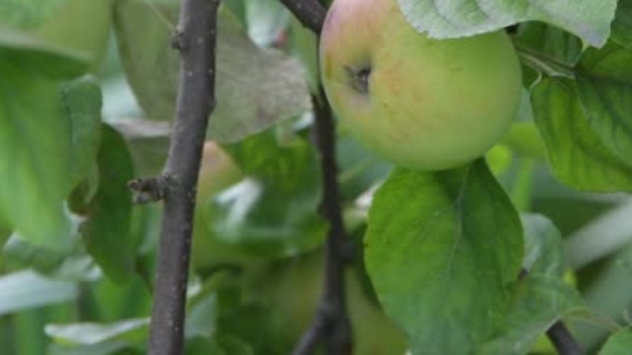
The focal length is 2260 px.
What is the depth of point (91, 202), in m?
0.714
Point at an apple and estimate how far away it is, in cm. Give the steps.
Position in the image: (414, 79)
Endpoints: (326, 14), (495, 142)
Apparent size = √((495 − 326)² + (142 − 14)²) = 212 px
Real size ≈ 5.8 cm
Distance from the camera = focal length × real size / apparent size = 2260 × 5.8 / 212 = 61.8 cm
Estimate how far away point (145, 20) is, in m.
0.733
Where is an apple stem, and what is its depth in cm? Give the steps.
Position in the image: (543, 62)
Endpoints: (514, 46), (574, 77)
Apparent size = √((574 − 514)² + (77 − 46)²) = 68 px
Real size ≈ 1.9 cm
Distance from the camera = focal length × real size / apparent size = 2260 × 1.9 / 68 = 63.1 cm
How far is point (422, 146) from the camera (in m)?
0.626
